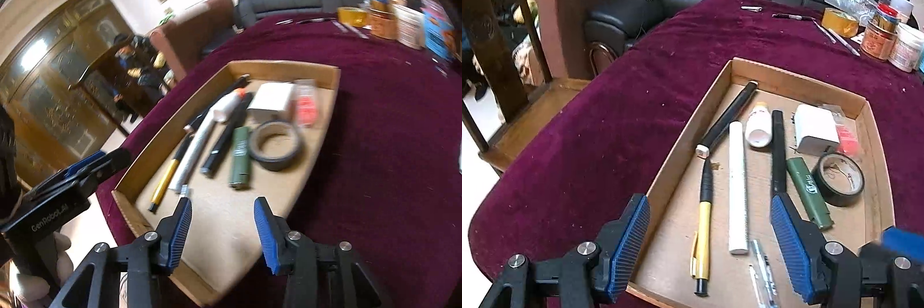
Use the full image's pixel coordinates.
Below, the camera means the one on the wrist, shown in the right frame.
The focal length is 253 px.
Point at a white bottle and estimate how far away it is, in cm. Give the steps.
Pixel: (758, 124)
Edge pixels: (746, 125), (772, 127)
Size in the image = √((772 − 746)² + (127 − 125)²) = 26 px
True size ≈ 2.6 cm
Distance from the camera = focal length × true size / size in the image = 253 × 2.6 / 26 = 25.3 cm
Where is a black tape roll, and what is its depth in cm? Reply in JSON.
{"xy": [840, 180], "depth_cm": 24.0}
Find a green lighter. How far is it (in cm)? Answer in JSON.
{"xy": [810, 192], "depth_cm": 21.2}
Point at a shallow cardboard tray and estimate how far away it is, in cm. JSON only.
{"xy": [877, 145], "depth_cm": 23.7}
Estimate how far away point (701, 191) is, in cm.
21.5
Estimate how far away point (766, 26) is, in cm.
52.6
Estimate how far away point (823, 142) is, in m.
0.25
